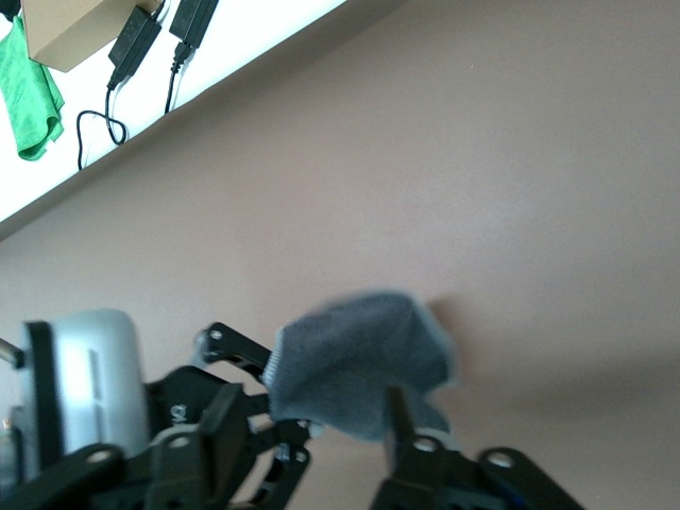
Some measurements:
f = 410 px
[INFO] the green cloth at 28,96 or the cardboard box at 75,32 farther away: the green cloth
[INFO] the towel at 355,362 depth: 205 millimeters
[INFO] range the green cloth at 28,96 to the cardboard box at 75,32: 235 millimeters
